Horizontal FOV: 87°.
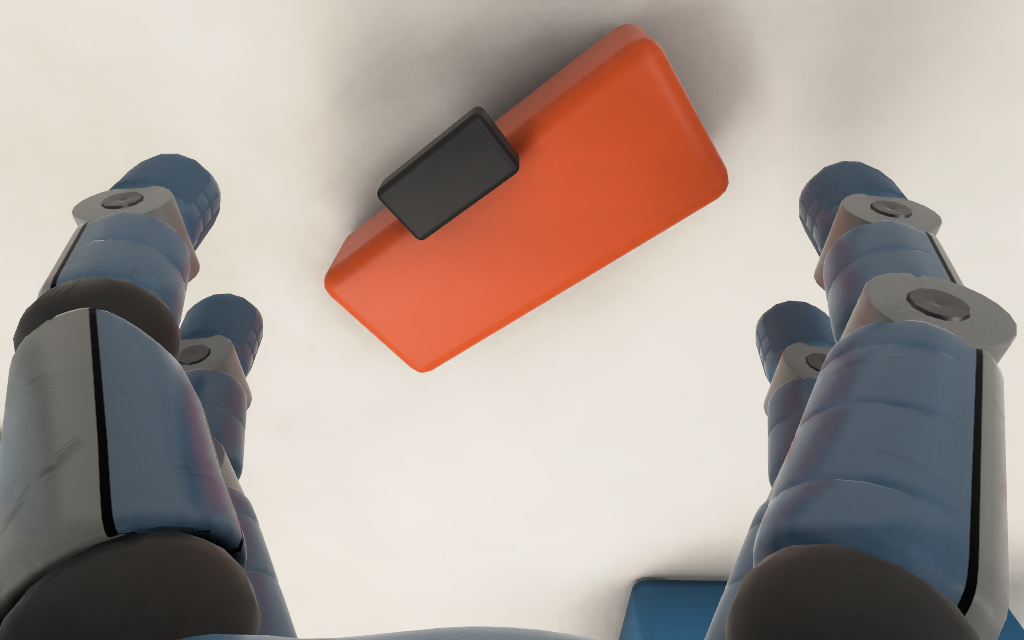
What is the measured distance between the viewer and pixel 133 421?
2.19 inches

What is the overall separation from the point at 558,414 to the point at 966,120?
0.18m

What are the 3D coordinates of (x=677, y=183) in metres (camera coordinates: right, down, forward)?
(0.045, -0.037, 0.148)

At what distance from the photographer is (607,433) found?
0.26 m

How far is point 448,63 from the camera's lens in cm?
16.4

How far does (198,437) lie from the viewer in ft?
0.20

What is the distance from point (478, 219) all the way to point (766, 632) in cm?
12.8

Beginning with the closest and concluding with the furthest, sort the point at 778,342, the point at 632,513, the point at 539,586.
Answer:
the point at 778,342 → the point at 632,513 → the point at 539,586

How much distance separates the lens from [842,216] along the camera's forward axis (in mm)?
101

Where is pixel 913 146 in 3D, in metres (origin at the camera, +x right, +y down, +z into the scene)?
(0.130, -0.056, 0.176)

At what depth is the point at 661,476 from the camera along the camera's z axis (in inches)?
10.80

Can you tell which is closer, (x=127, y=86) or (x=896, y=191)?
(x=896, y=191)

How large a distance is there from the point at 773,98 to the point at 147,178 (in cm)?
16.9

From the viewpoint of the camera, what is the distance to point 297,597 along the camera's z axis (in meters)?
0.35

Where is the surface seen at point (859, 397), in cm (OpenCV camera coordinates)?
(3.9, 0.9, 6.0)

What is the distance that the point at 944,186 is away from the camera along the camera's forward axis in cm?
18.4

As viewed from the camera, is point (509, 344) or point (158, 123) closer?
point (158, 123)

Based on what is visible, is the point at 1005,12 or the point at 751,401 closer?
the point at 1005,12

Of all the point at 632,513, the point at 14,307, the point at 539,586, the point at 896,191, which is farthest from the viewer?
the point at 539,586

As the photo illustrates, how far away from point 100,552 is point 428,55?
15.4cm

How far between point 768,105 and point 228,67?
166 mm

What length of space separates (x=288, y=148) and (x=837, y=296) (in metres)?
0.16

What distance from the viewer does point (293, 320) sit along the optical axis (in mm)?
220
